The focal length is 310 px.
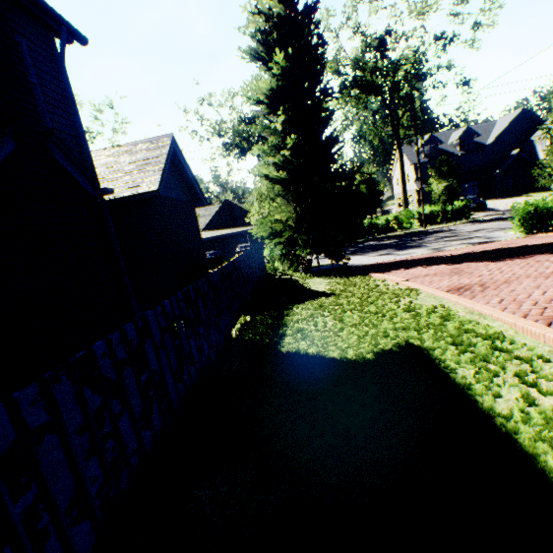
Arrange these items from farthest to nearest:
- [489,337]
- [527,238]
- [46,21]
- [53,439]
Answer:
1. [527,238]
2. [46,21]
3. [489,337]
4. [53,439]

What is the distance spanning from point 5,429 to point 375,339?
399 centimetres

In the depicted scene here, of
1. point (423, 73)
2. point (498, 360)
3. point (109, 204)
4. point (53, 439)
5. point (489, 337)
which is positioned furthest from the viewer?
point (423, 73)

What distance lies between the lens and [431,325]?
468 centimetres

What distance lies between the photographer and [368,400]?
2.88 meters

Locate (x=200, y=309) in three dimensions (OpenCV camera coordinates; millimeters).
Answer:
(-1079, 471, 4438)

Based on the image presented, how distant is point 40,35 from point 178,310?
288 inches

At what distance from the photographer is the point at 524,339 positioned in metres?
4.08

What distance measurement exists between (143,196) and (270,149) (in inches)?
290

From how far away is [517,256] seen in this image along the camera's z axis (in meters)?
9.64

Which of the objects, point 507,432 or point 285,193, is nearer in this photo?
point 507,432

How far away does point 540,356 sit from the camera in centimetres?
340

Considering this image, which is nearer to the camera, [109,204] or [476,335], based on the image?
[476,335]

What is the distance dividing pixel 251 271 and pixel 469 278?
5.78m

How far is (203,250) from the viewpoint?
49.8 feet

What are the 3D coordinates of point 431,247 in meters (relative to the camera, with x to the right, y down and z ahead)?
(9.68, -1.79, 19.70)

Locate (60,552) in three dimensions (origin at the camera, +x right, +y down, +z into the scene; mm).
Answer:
(-1139, 1455, 1605)

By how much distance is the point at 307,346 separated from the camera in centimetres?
470

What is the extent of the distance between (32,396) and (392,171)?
202ft

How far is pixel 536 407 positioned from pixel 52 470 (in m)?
3.59

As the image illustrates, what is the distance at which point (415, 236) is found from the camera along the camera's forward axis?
88.9 feet

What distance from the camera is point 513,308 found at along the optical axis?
5.06 metres

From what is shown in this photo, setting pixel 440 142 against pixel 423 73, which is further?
pixel 440 142
